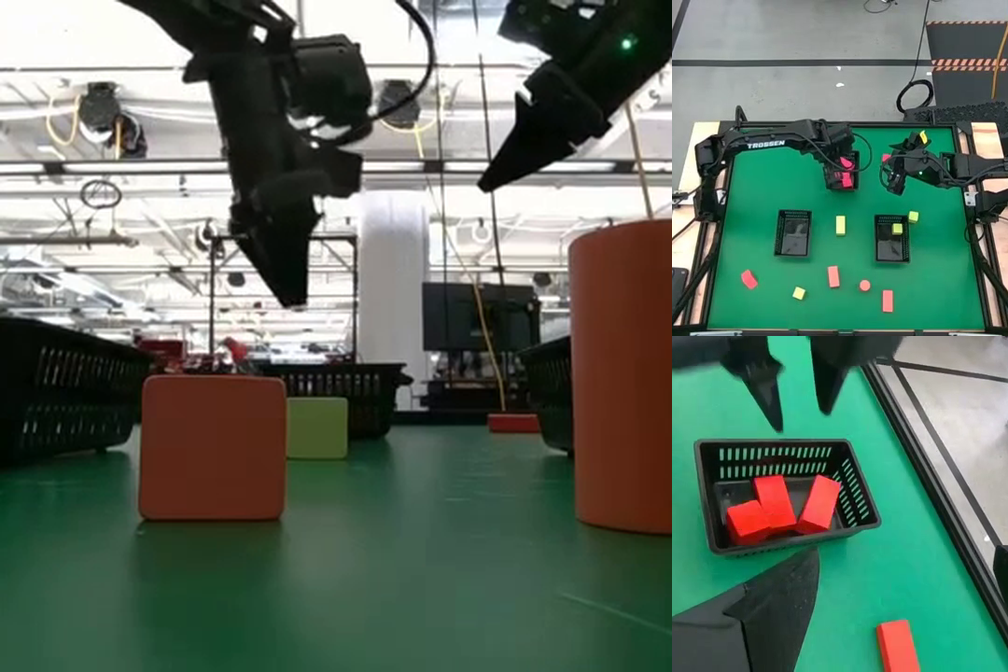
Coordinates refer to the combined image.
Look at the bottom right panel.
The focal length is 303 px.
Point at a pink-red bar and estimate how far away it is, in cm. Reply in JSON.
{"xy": [896, 647], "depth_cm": 27.4}
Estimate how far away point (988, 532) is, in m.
1.691
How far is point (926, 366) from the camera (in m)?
2.305
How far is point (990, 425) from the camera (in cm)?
227.8
